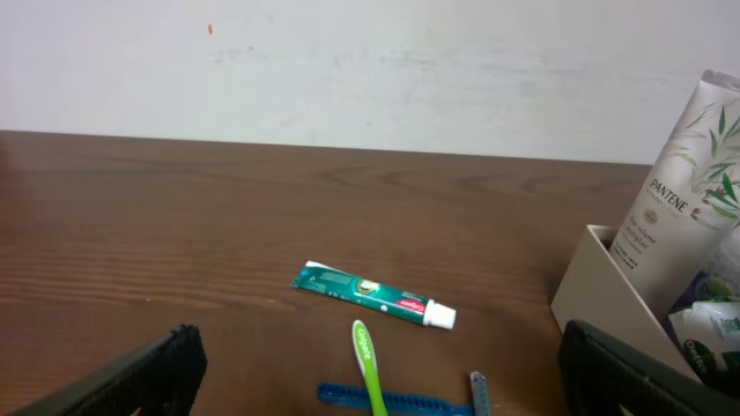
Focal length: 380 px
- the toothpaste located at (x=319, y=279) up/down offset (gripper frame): 13cm down
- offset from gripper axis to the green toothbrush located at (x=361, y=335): 1cm left / 14cm down
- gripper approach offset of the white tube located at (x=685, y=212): 13cm
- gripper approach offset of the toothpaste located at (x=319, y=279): 20cm
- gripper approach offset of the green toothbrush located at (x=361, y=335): 14cm
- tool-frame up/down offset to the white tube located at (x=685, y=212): 3cm down
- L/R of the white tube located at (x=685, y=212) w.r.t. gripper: right
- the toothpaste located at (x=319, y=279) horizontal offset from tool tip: 5cm left
